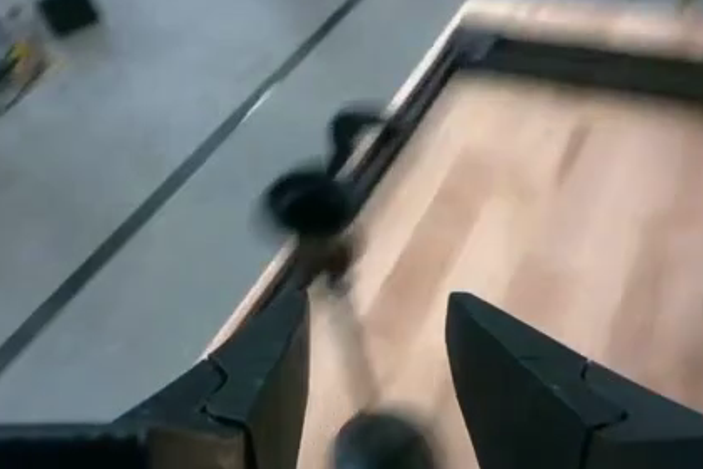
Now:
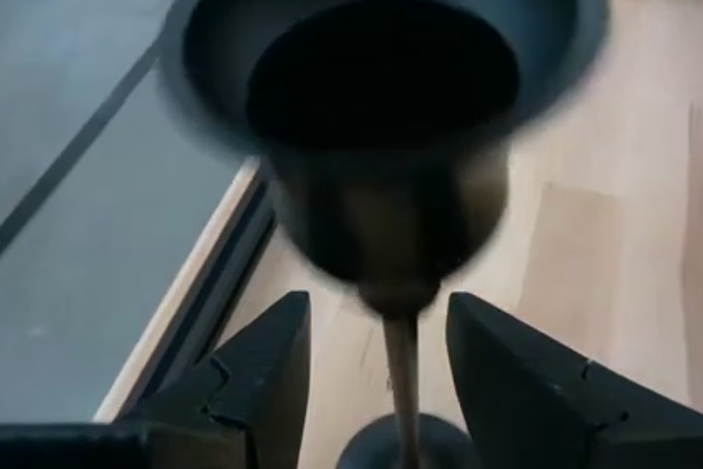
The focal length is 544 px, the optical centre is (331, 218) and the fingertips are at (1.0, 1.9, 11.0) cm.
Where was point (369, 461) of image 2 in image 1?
[365, 463]
